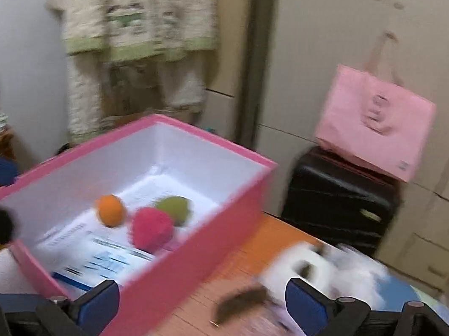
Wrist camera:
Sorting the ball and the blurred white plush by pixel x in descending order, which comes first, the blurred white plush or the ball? The blurred white plush.
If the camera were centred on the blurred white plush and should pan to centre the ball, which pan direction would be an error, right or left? Right.
